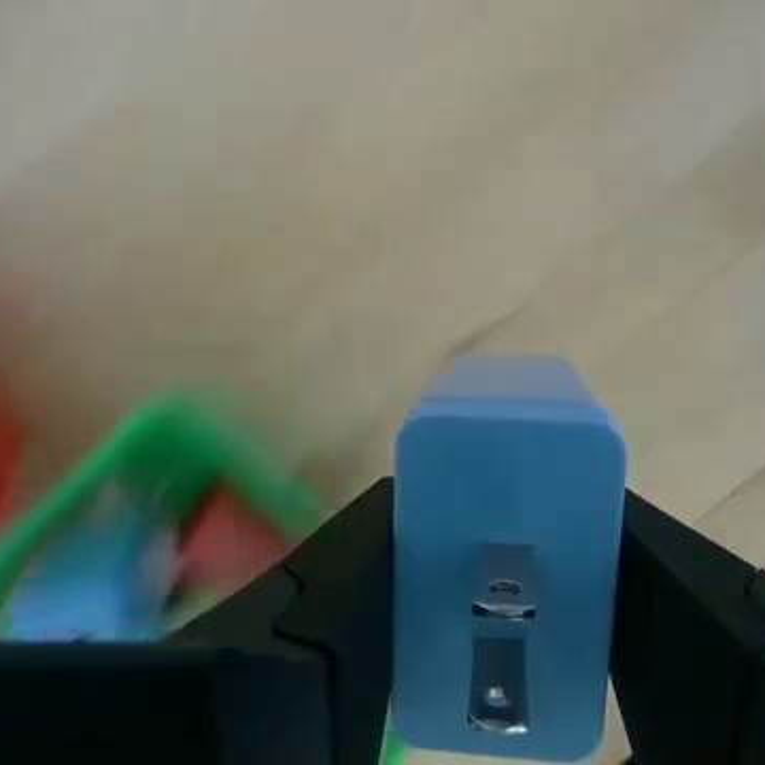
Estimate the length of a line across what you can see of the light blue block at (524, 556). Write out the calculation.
Actual size ≈ 2.7 cm
Endpoints: (395, 547), (618, 564)
Apparent size = √((618 − 395)² + (564 − 547)²) = 224 px
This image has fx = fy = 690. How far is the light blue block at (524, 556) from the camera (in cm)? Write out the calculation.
Depth = focal length × actual size ÷ apparent size = 690 × 2.7 ÷ 224 = 8.3 cm
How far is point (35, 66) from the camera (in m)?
0.222
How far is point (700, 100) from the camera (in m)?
0.279
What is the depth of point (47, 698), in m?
0.036
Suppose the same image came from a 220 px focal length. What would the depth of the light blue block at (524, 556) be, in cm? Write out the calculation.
Depth = focal length × actual size ÷ apparent size = 220 × 2.7 ÷ 224 = 2.7 cm
